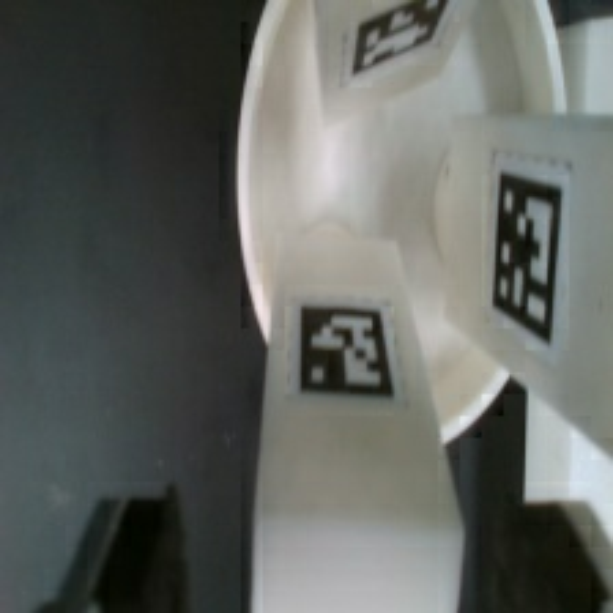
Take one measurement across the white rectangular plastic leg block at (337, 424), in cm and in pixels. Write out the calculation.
Real size ≈ 3.5 cm
Endpoints: (267, 422), (436, 427)
Apparent size = √((436 − 267)² + (427 − 422)²) = 169 px
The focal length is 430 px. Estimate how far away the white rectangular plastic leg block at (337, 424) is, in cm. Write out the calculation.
Distance from the camera = focal length × real size / apparent size = 430 × 3.5 / 169 = 8.9 cm
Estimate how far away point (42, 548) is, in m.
0.19
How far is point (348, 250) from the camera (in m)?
0.13
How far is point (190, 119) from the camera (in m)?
0.16
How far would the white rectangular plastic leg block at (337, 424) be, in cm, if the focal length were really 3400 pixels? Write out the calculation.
Distance from the camera = focal length × real size / apparent size = 3400 × 3.5 / 169 = 70.4 cm
